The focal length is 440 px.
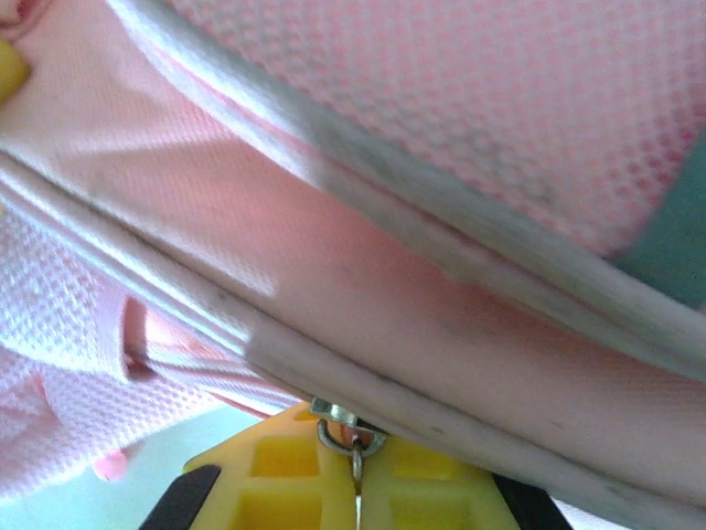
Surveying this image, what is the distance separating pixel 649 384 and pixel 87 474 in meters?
0.20

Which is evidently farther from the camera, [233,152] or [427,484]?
[233,152]

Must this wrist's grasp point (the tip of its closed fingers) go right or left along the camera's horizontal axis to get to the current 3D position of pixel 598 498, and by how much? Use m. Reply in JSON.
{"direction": "right", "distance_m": 0.036}

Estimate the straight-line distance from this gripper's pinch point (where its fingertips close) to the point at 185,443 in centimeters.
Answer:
11.3

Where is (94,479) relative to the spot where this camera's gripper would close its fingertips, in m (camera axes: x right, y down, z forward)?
(-0.108, 0.055, 0.084)

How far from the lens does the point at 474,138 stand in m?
0.07

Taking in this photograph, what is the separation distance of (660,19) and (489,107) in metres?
0.03

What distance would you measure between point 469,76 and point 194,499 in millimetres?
73

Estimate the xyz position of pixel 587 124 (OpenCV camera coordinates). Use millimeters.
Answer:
(37, -22, 67)

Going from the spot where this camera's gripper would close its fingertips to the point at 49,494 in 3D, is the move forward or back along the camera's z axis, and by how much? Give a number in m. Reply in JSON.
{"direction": "forward", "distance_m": 0.085}

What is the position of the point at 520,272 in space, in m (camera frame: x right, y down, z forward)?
(0.026, 0.001, 0.065)

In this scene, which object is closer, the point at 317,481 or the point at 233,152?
the point at 317,481

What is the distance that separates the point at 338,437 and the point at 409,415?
0.53 inches

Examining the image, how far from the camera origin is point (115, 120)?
81 millimetres

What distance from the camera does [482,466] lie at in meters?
0.06

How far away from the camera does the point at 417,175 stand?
0.07 m

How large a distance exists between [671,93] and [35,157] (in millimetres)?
104

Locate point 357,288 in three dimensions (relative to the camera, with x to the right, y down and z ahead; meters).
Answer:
(0.001, 0.004, 0.075)

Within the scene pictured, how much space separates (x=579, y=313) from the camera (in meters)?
0.07

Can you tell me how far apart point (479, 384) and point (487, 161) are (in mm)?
35

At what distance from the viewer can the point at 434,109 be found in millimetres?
67

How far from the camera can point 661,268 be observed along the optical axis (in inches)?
2.57

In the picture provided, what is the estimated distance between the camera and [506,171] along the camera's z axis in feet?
0.21

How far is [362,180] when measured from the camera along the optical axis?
6.9cm
